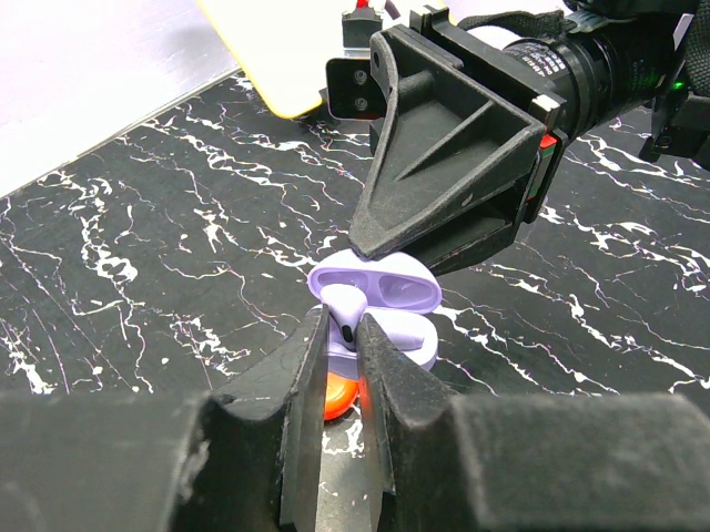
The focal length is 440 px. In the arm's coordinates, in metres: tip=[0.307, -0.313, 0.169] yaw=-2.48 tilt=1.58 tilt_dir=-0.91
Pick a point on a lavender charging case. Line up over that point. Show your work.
Lavender charging case: at (403, 290)
Spot straight below the gripper: (341, 324)
Error right in the picture ≈ 0.021 m
Error up in the picture ≈ 0.013 m
Picture right, in the arm's axes = (cos(yaw), sin(yaw)) = (cos(-2.48), sin(-2.48)) = (-0.789, -0.614)
Picture up, in the arm's axes = (-sin(yaw), cos(yaw)) = (0.614, -0.789)
Move = error right × picture right + error up × picture up = 0.021 × (-0.789, -0.614) + 0.013 × (0.614, -0.789) = (-0.009, -0.023) m
New position = tip + move = (0.307, -0.313) + (-0.009, -0.023) = (0.298, -0.336) m
Length of the move = √((-0.009)² + (-0.023)²) = 0.025 m
Lined up already (within 0.02 m)? 0.025 ≥ 0.02, so no
